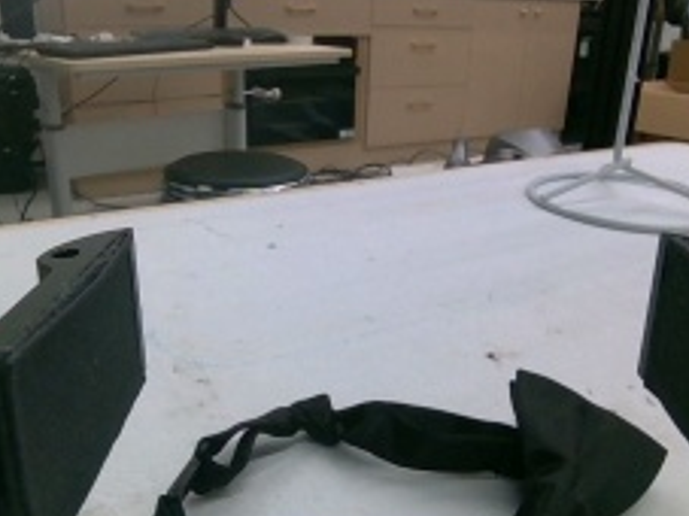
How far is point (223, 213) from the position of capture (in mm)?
428

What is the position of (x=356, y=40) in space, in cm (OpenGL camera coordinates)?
(5.2, 95.6, -287.4)

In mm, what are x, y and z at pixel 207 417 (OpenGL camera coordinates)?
(-47, -54, -225)

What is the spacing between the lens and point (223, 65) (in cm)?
151.9

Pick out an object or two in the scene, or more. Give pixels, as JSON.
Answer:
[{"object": "bow tie", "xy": [414, 502]}]

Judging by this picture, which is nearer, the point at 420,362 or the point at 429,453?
the point at 429,453

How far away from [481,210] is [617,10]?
304.1cm

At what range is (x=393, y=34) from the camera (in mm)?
2960

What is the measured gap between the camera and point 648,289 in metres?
0.338

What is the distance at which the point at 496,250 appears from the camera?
38.6cm

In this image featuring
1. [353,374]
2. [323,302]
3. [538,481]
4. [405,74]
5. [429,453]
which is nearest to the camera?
[538,481]

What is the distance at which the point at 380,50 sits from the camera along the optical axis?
116.12 inches

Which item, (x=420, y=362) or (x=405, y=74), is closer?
(x=420, y=362)

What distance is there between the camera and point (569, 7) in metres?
3.468

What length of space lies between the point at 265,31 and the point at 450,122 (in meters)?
1.583

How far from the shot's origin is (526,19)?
3.344m

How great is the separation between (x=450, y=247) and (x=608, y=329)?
0.113m

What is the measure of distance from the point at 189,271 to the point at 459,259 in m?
0.148
